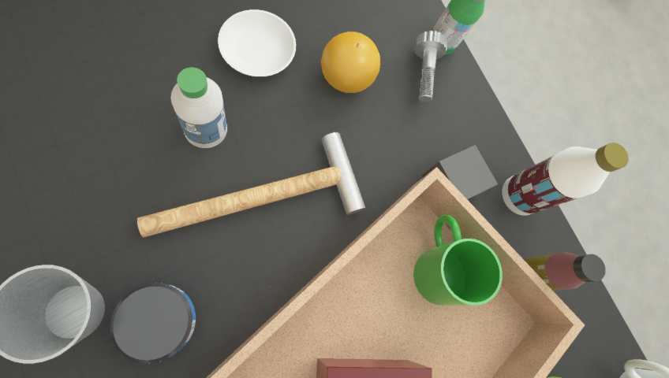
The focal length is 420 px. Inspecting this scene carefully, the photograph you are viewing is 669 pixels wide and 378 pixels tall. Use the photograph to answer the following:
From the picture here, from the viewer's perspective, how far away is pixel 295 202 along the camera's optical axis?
556mm

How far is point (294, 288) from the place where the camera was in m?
0.526

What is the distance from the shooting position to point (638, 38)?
1.688 metres

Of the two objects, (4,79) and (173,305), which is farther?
(4,79)

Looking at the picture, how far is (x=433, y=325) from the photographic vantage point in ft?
1.780

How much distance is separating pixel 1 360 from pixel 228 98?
39.8 centimetres

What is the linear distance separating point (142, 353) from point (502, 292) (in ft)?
1.495

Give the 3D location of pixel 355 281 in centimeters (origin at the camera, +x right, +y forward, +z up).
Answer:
(2.7, 54.0, -12.0)

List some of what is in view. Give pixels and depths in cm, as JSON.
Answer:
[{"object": "bottle", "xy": [199, 108], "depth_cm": 46.2}, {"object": "bowl", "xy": [256, 42], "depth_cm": 60.6}, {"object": "bolt", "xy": [429, 53], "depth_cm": 62.1}, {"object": "cup", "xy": [46, 313], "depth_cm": 46.7}]

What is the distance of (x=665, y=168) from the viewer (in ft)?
5.031

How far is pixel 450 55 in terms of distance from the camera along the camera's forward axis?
0.667 meters

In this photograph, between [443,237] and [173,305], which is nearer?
[173,305]

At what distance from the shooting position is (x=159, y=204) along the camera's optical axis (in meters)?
0.524

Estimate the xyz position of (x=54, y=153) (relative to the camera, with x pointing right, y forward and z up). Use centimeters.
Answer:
(-34.7, 51.8, 4.4)

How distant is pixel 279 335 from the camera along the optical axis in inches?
19.90

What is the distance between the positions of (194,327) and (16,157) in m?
0.301

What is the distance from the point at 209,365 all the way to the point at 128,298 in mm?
121

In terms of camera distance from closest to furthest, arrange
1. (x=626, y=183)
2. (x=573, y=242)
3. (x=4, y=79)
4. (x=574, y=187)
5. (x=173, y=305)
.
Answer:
(x=173, y=305) < (x=574, y=187) < (x=4, y=79) < (x=573, y=242) < (x=626, y=183)
